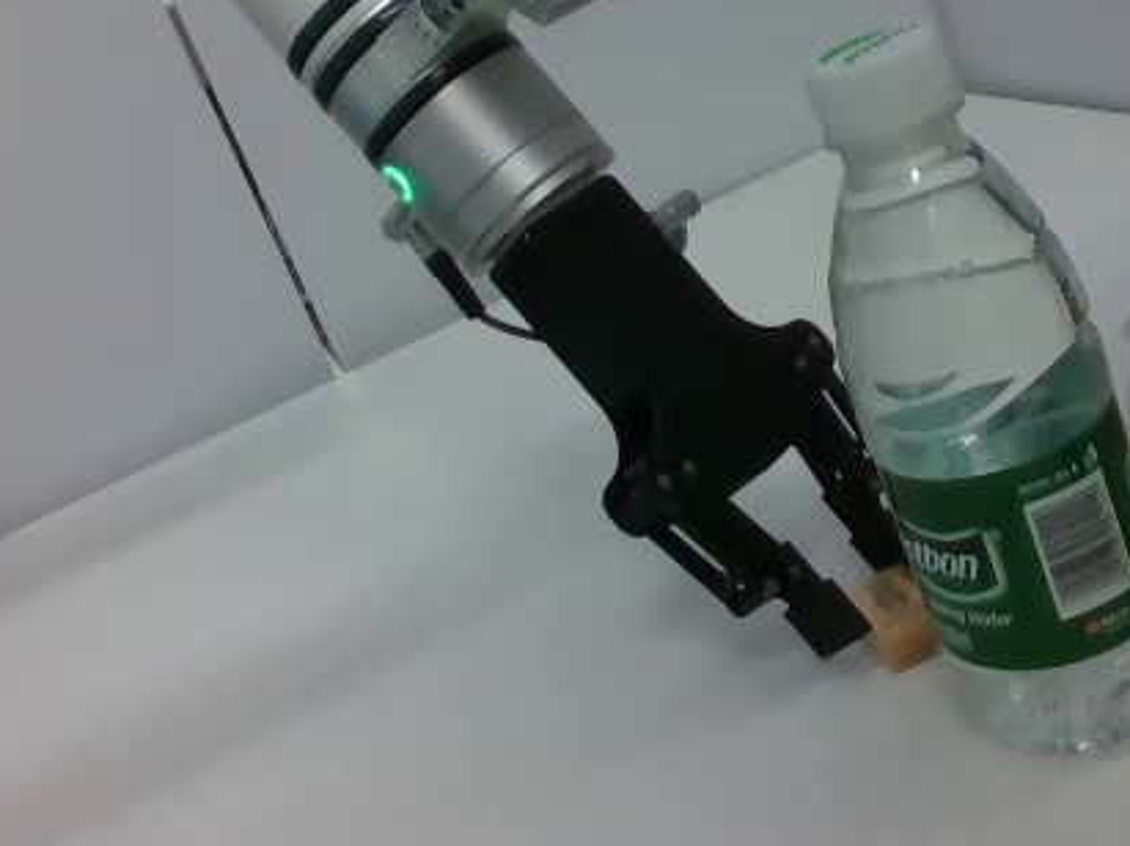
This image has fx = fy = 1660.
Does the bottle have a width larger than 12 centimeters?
no
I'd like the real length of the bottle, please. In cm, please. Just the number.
18.3
